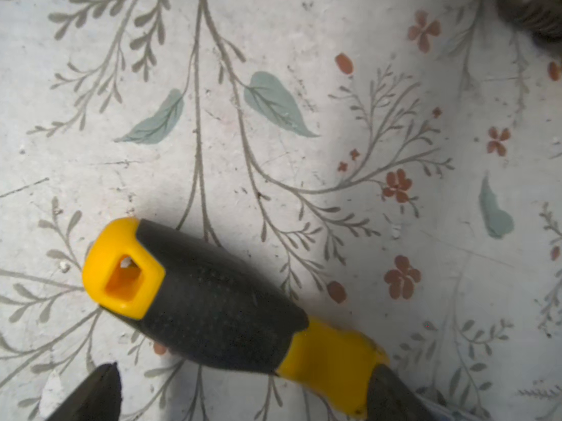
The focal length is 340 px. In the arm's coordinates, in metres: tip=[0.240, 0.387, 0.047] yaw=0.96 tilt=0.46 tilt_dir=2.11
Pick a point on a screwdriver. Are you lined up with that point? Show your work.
Screwdriver: at (213, 309)
Going straight down, the gripper lands at: (235, 369)
Gap right in the image ≈ -0.007 m
Gap up in the image ≈ 0.018 m
Image right, in the arm's axes = (cos(yaw), sin(yaw)) = (cos(0.96), sin(0.96)) = (0.574, 0.819)
Image up, in the arm's axes = (-sin(yaw), cos(yaw)) = (-0.819, 0.574)
Move = gap right × image right + gap up × image up = -0.007 × (0.574, 0.819) + 0.018 × (-0.819, 0.574) = (-0.019, 0.005) m
Target = tip + move = (0.240, 0.387) + (-0.019, 0.005) = (0.221, 0.392) m
Length of the move = √((-0.019)² + 0.005²) = 0.01965 m
Lined up (within 0.02 m)? 0.01965 < 0.02, so yes
